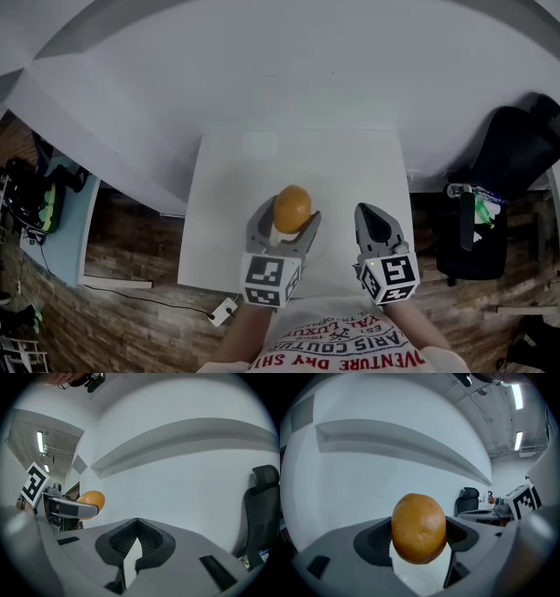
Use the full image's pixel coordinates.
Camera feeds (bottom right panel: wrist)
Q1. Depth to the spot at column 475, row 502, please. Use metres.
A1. Estimated at 0.872 metres.

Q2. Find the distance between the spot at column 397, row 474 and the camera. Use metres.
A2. Maybe 0.465 metres.

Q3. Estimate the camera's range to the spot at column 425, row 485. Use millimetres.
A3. The spot at column 425, row 485 sits about 575 millimetres away.

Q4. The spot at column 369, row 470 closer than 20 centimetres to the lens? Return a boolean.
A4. False

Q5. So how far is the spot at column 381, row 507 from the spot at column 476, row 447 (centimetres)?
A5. ~175.8 centimetres

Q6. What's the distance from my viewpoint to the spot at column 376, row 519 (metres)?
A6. 0.383 metres.

